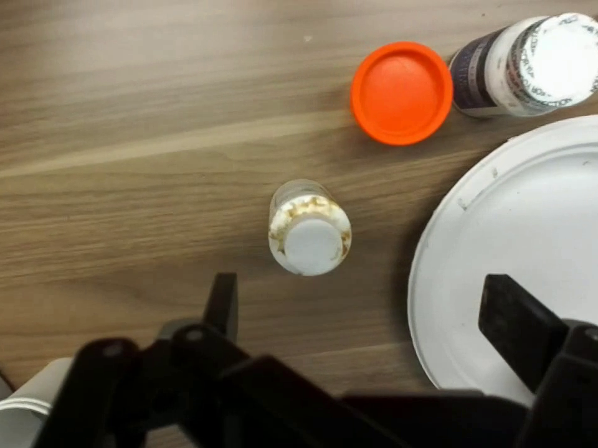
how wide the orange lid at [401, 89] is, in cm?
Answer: approx. 5.1 cm
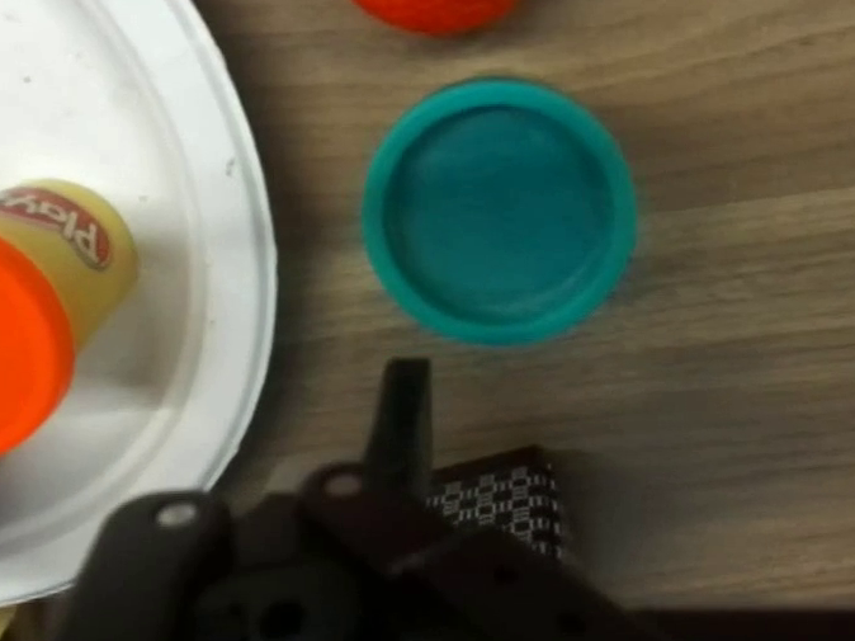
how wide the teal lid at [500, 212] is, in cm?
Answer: approx. 5.1 cm
